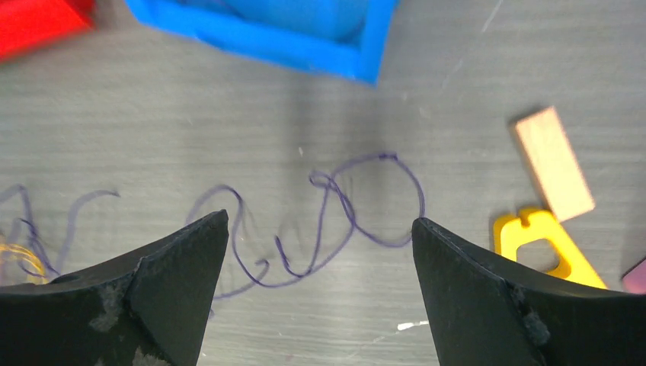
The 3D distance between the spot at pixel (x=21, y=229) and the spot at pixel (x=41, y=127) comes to 98 mm.
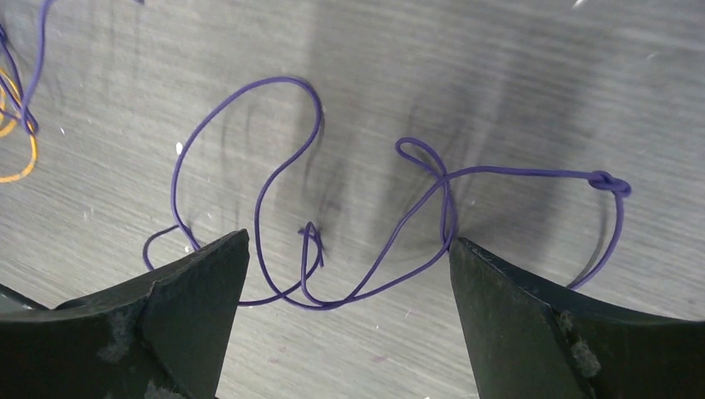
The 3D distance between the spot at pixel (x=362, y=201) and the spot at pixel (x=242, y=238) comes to 52 mm.
